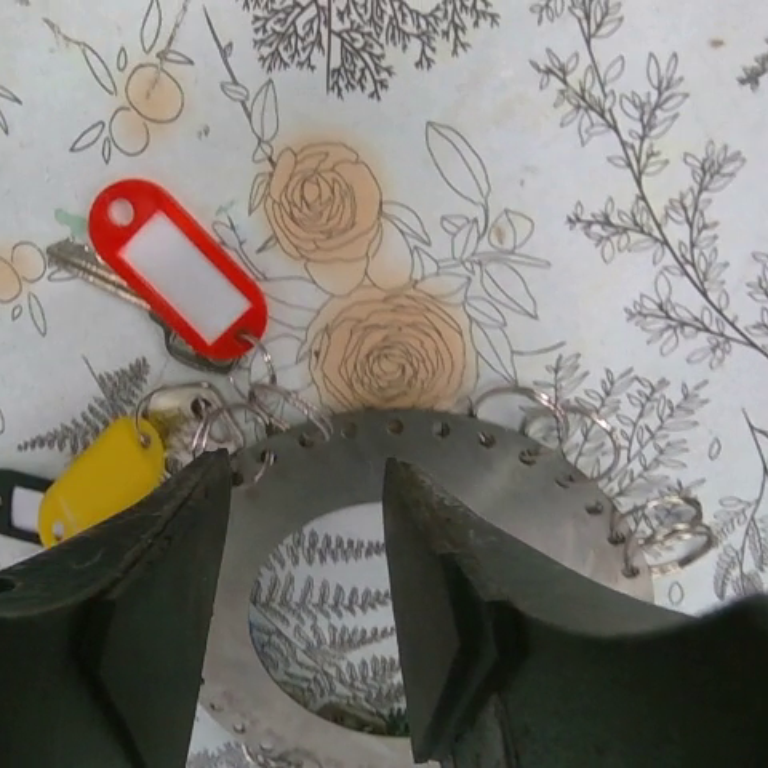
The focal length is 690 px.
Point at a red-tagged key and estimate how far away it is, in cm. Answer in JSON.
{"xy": [149, 239], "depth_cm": 15.8}
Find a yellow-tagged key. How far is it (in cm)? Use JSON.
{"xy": [116, 471], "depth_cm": 17.8}
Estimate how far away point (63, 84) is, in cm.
14.7
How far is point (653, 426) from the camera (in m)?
0.17
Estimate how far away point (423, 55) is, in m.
0.14
